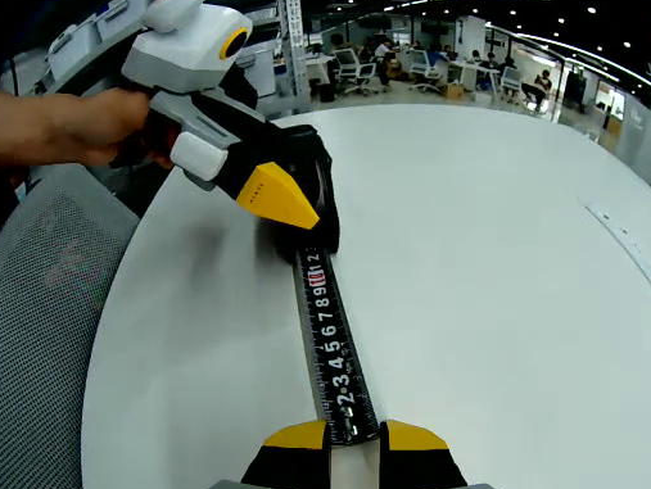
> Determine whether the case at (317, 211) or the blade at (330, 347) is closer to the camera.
blade
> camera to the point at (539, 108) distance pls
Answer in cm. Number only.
320.9
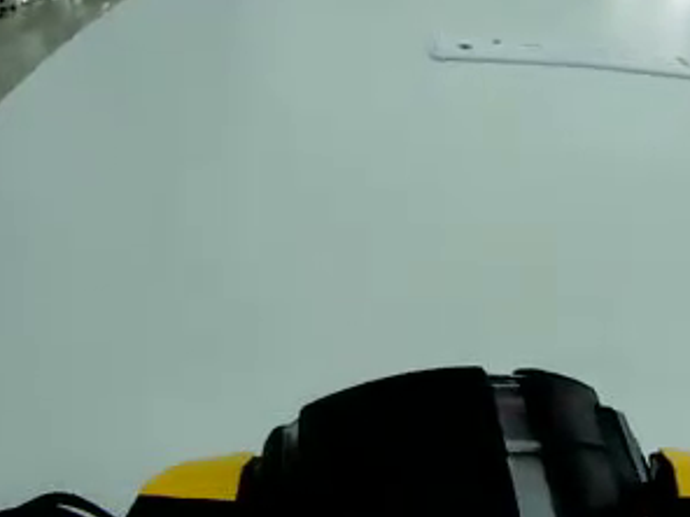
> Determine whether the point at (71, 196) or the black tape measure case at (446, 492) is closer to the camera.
black tape measure case at (446, 492)
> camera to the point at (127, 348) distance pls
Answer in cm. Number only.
20.5
